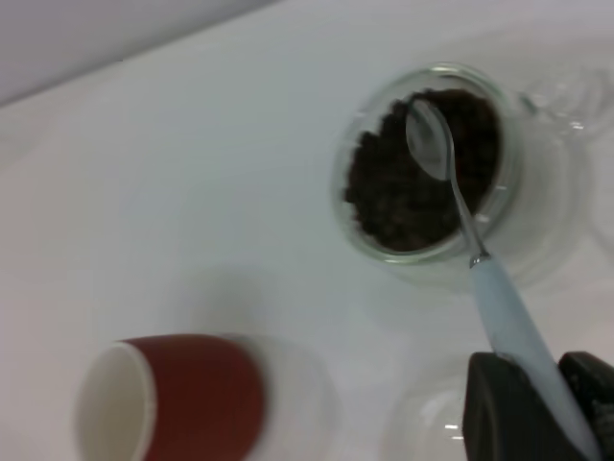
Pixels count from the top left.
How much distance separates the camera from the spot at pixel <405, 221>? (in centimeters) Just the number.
25.0

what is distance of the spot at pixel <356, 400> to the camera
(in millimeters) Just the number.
330

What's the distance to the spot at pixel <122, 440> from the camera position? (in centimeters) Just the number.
35.0

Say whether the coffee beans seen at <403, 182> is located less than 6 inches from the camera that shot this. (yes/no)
no

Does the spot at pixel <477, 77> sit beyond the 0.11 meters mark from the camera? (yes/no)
yes

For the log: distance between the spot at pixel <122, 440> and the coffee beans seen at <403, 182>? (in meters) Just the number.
0.231

